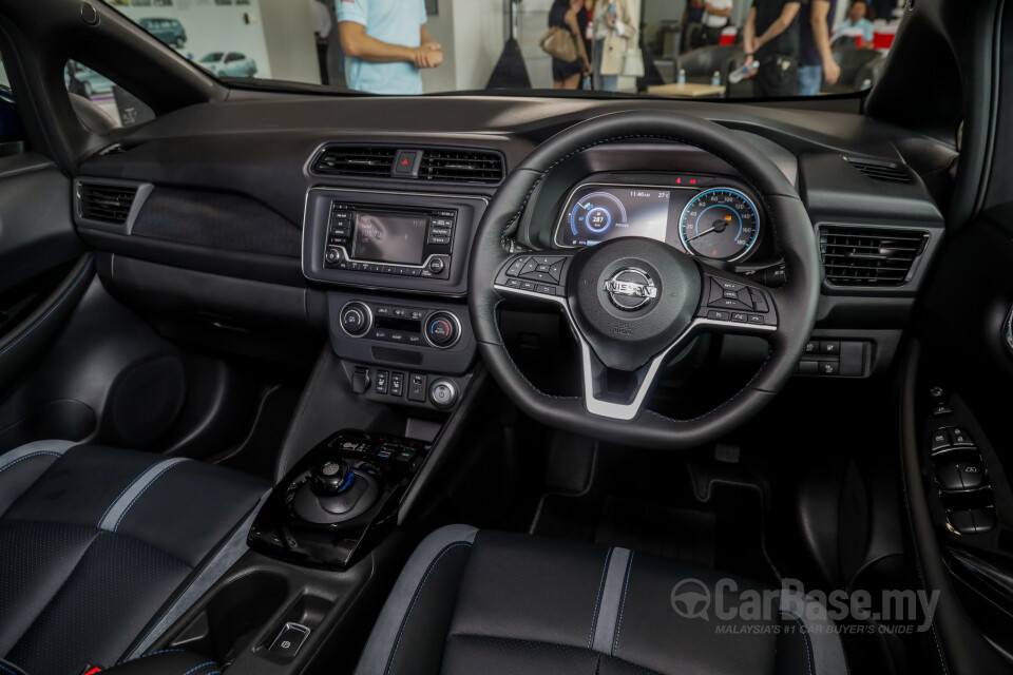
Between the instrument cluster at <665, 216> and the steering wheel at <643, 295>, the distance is 0.22m.
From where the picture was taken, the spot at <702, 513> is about 1.44m away.
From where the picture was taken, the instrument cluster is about 1.01m away.
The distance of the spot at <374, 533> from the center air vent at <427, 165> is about 0.51m.
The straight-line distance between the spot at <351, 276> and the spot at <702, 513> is 0.77m.
